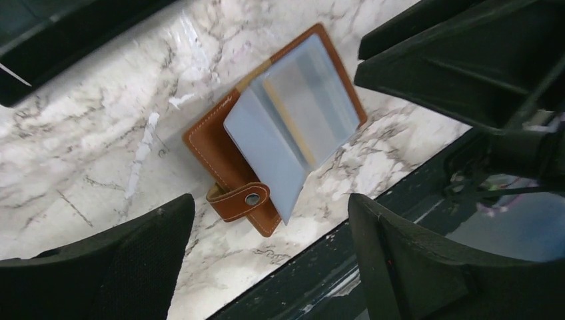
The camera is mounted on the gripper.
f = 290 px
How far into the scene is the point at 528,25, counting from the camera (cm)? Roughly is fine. around 12 cm
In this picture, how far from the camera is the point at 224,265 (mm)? around 249 mm
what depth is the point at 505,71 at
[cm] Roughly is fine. around 14 cm
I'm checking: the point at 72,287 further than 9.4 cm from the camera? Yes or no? no
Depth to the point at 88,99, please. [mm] around 180 mm
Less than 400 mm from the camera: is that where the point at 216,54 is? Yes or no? yes
